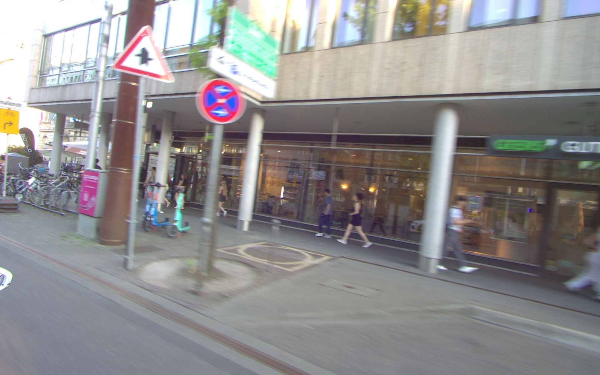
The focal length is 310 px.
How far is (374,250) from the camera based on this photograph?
30.7 feet

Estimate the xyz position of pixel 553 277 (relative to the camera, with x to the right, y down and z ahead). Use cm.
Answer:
(695, 215, 851)

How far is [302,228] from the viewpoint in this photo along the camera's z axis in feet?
40.8

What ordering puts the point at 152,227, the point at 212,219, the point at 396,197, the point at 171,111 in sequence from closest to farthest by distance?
1. the point at 212,219
2. the point at 152,227
3. the point at 171,111
4. the point at 396,197

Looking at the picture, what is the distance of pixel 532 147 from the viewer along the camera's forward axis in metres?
6.36

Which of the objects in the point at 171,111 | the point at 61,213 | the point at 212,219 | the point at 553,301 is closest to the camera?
the point at 212,219

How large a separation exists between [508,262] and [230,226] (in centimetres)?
864

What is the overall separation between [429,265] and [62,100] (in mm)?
15648

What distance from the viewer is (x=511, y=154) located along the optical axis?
6.52m

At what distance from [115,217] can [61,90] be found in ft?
36.3

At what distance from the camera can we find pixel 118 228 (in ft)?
20.6

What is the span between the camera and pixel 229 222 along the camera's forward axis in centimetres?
1152

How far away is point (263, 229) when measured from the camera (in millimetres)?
10719

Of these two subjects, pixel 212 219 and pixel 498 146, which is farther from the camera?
pixel 498 146

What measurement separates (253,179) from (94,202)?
440 centimetres

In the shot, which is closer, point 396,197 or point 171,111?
point 171,111

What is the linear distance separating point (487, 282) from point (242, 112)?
634cm

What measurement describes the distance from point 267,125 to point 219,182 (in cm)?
750

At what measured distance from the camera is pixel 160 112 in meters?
12.2

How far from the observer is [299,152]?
15647mm

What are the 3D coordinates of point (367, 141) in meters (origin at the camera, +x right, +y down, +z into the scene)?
(2.43, -1.94, 11.31)

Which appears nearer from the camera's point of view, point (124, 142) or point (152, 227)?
point (124, 142)

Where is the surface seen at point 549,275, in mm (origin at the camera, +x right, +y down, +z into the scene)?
(6901, 2115, 8560)
